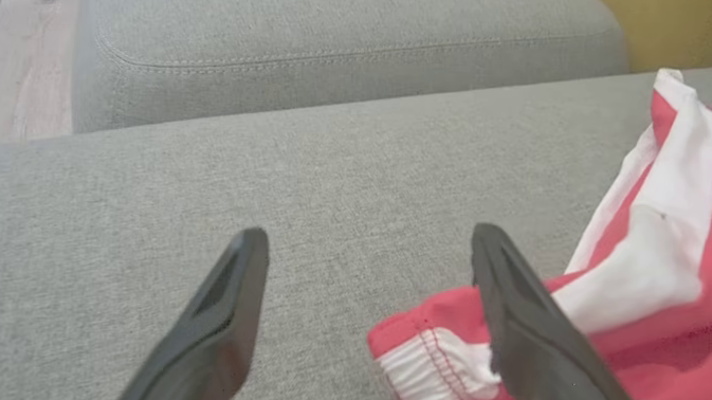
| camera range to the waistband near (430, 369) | 13.2 cm |
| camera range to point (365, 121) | 29.0 cm |
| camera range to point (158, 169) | 24.8 cm |
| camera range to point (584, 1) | 55.6 cm |
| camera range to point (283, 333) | 17.9 cm |
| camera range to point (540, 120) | 30.0 cm |
